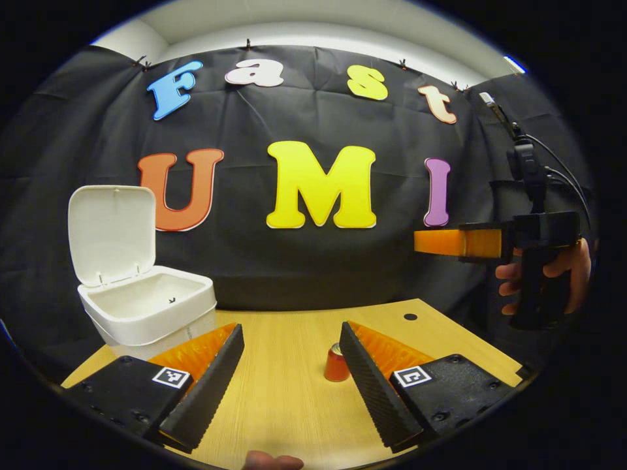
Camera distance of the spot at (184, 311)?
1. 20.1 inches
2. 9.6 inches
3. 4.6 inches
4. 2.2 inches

2

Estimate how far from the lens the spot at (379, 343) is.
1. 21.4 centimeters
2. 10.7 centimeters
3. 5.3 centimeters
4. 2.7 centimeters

2

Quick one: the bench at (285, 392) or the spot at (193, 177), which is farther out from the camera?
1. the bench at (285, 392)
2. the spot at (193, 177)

2

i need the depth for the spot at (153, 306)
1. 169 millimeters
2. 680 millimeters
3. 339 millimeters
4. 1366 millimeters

3

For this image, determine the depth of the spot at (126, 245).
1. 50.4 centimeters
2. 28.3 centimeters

2

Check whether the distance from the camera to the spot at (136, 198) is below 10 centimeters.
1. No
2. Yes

1

